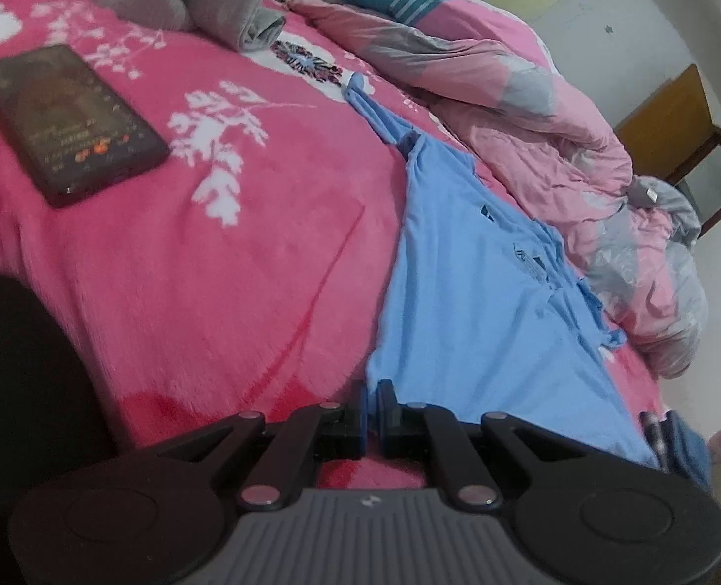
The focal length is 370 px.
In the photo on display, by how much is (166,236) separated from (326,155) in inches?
6.87

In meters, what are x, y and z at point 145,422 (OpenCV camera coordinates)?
(-0.076, 0.045, 0.108)

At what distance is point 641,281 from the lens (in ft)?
2.14

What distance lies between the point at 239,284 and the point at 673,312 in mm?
980

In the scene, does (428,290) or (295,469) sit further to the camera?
(428,290)

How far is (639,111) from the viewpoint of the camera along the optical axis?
1734 millimetres

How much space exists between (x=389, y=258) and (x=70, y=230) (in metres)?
0.19

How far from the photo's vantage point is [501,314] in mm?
305

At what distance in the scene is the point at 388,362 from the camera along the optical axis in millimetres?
180

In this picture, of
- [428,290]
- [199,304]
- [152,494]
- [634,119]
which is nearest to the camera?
[152,494]

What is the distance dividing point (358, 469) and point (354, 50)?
758mm

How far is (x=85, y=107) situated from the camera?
14.2 centimetres

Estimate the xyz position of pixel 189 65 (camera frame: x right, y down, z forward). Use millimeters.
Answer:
(-149, -199, 249)

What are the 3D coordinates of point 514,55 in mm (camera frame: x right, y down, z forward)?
(331, -523, 631)

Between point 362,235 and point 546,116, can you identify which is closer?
point 362,235

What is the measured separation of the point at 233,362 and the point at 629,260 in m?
0.84

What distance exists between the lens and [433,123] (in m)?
0.66

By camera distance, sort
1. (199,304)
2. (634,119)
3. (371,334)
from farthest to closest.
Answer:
(634,119)
(371,334)
(199,304)

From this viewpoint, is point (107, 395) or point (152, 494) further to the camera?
point (107, 395)

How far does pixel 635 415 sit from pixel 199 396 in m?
0.63

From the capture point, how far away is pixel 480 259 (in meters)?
0.34

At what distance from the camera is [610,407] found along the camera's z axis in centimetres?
32.2

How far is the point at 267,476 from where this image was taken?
0.07 m
